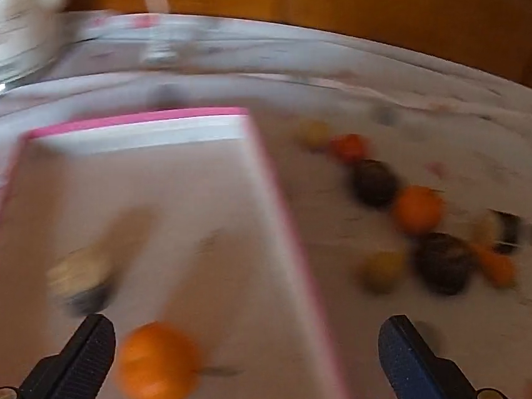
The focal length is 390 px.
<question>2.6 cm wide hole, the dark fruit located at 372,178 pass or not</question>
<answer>No.</answer>
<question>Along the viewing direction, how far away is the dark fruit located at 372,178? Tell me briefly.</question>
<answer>Approximately 28.4 cm.</answer>
